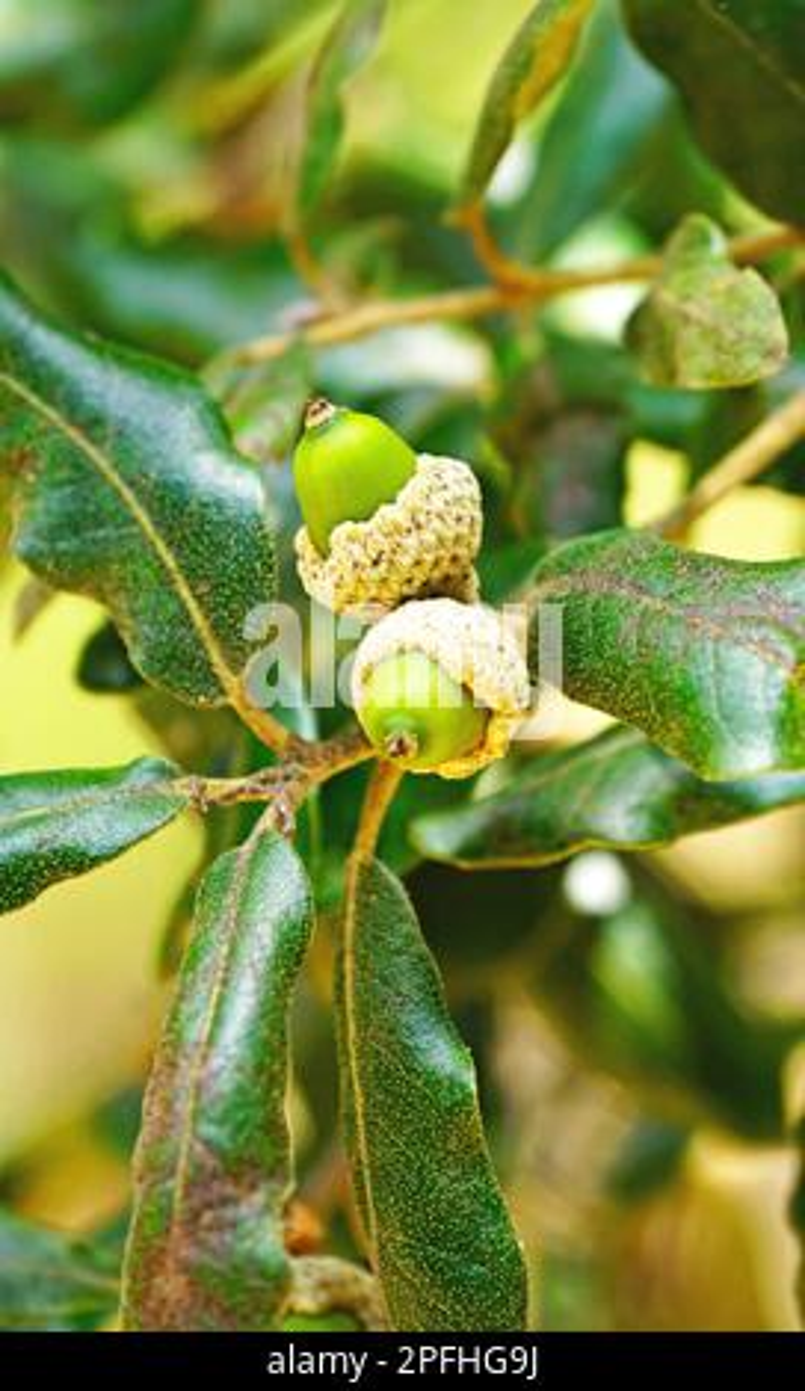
Is the stem at (374, 812) nearer to the camera than the green leaf at (220, 1111), or the other way round?
green leaf
What is the real-world size of the stem at (374, 812) at its longest, in cm? Roughly is fine.
1
How long is it, the cluster of acorn, in cm? Roughly is fine.
3
